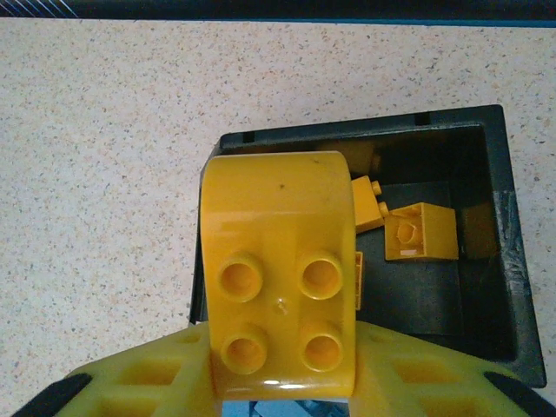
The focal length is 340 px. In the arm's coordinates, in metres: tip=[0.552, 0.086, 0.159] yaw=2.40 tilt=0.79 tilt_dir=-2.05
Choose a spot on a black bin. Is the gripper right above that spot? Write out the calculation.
Black bin: at (348, 137)
Going straight down, the gripper lands at: (284, 338)
Offset right in the picture ≈ 0.019 m
Offset up in the picture ≈ 0.092 m
Picture right, in the arm's axes = (cos(yaw), sin(yaw)) = (cos(2.40), sin(2.40)) = (-0.737, 0.675)
Picture up, in the arm's axes = (-sin(yaw), cos(yaw)) = (-0.675, -0.737)
Move = offset right * picture right + offset up * picture up = 0.019 * (-0.737, 0.675) + 0.092 * (-0.675, -0.737) = (-0.076, -0.055) m
Goal = tip + move = (0.552, 0.086) + (-0.076, -0.055) = (0.476, 0.031) m
Distance to move = sqrt((-0.076)^2 + (-0.055)^2) = 0.094 m
Lined up (within 0.02 m)? 0.094 >= 0.02, so no
